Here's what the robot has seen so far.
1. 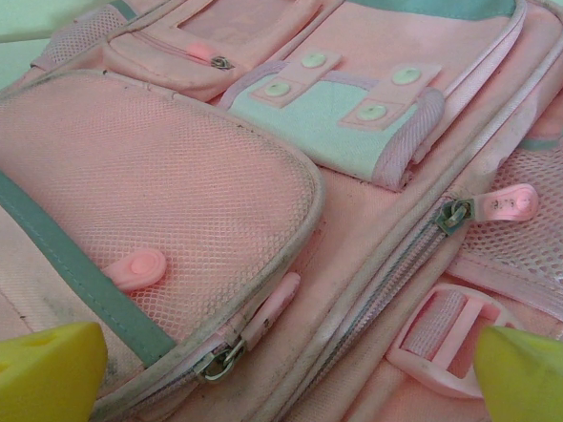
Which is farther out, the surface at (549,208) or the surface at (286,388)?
The surface at (549,208)
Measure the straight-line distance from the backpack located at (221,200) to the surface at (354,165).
~2.2 inches
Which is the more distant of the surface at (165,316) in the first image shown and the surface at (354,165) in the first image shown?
The surface at (354,165) in the first image shown
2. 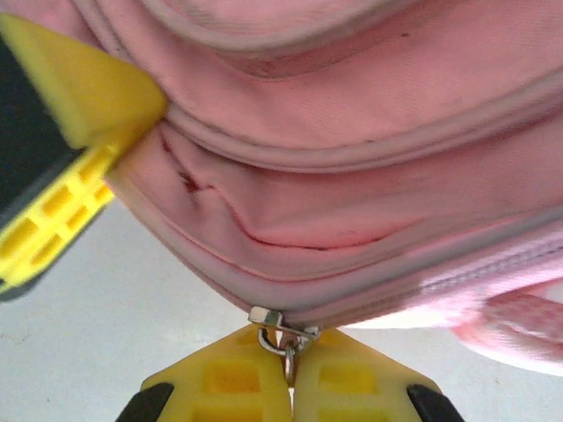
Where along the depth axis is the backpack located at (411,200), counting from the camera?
~3.1 inches
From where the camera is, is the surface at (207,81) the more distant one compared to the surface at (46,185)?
Yes
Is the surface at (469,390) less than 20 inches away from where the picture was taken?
Yes
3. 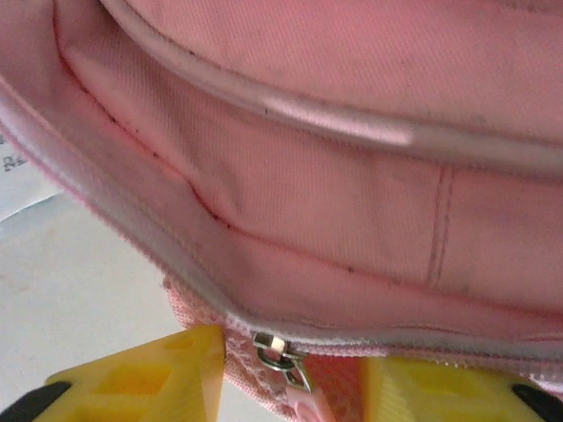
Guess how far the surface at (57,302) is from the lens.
~8.0 inches
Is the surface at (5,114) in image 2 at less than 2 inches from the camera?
No
